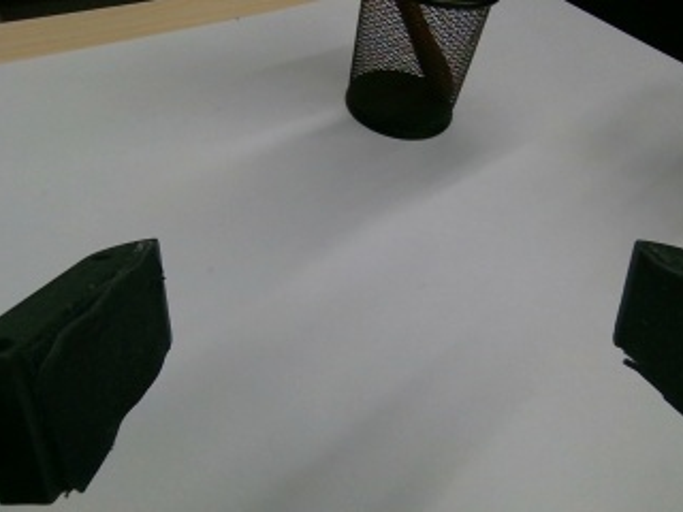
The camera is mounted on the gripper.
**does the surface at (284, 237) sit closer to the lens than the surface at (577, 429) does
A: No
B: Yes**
A

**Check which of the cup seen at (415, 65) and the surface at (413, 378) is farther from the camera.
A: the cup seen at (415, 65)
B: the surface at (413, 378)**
A

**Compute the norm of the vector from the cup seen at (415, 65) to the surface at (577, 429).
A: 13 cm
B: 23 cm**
B

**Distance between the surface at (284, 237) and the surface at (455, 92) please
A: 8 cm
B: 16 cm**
B

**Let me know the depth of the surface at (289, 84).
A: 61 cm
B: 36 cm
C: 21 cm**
B

